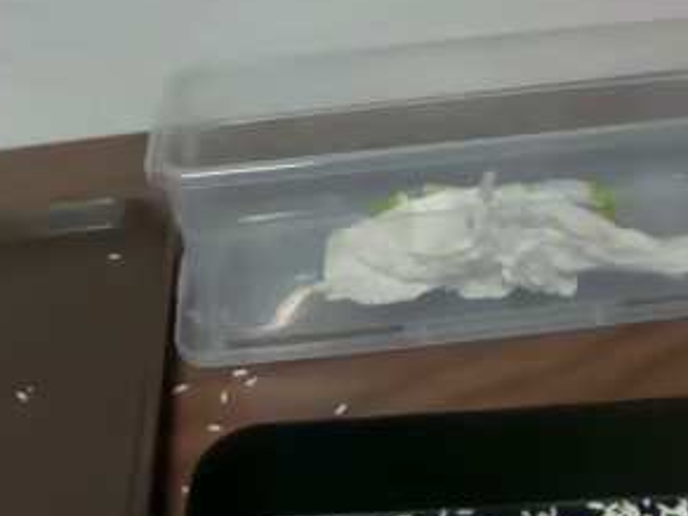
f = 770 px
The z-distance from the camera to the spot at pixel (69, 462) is 32.0 cm.
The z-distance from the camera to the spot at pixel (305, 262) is 40.0 cm.
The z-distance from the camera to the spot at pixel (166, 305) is 40.0 cm.
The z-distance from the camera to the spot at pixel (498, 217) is 39.3 cm.
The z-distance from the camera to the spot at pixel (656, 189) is 44.6 cm.
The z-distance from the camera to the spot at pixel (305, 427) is 27.8 cm.
